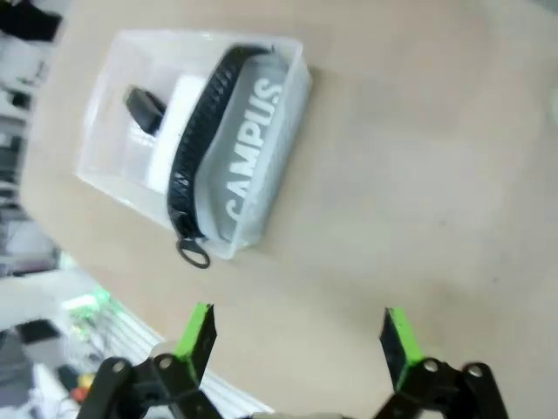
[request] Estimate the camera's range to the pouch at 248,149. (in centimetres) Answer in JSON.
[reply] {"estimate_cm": 31.2}
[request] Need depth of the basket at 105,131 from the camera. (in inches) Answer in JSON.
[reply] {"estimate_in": 15.6}
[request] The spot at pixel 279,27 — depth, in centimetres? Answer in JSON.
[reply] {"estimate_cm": 34.7}
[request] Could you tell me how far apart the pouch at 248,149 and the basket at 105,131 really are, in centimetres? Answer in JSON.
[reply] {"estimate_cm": 24.5}
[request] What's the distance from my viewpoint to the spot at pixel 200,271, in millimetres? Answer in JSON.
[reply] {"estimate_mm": 394}
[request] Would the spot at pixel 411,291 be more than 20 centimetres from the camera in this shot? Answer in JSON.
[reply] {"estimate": true}
